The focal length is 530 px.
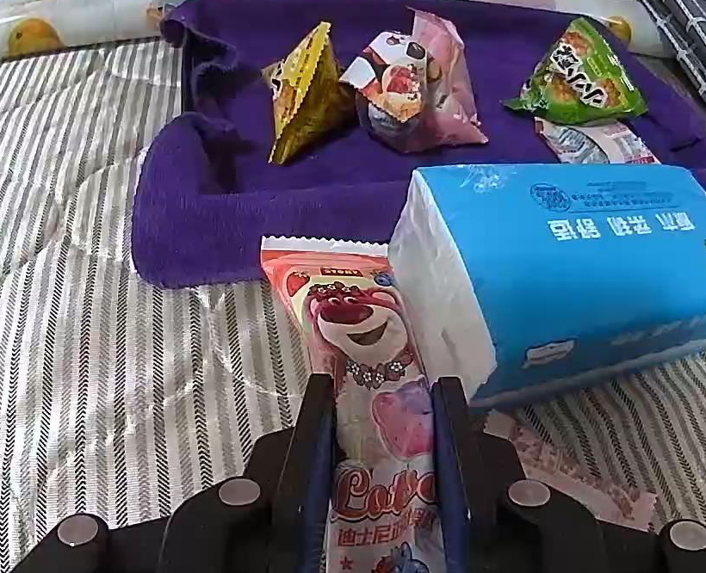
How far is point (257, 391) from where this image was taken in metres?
0.194

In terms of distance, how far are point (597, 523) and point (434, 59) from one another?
0.255m

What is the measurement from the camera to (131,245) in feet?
0.692

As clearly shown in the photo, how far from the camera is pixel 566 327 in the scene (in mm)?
157

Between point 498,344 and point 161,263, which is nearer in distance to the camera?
point 498,344

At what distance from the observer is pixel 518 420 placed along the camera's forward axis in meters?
0.198

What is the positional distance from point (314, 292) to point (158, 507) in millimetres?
101

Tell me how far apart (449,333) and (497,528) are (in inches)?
4.46

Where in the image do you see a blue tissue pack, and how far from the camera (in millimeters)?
(581, 274), 168 millimeters

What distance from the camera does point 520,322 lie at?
0.515 feet

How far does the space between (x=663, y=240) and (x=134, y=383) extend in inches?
8.43

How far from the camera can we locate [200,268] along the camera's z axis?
21.1 cm

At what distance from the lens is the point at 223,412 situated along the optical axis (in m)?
0.188

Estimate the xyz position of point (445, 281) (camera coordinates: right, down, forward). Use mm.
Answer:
(32, -2, 181)

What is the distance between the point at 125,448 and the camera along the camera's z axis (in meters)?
0.173

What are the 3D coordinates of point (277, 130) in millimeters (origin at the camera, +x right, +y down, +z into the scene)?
(-38, -77, 253)

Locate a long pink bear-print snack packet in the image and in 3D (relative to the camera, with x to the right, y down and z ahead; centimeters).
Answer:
[374, 403], at (0.4, 2.4, 10.5)

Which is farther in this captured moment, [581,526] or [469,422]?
[469,422]

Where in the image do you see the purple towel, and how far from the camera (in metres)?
(219, 206), 0.199 metres

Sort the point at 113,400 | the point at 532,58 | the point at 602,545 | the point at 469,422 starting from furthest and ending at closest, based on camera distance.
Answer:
1. the point at 532,58
2. the point at 113,400
3. the point at 469,422
4. the point at 602,545
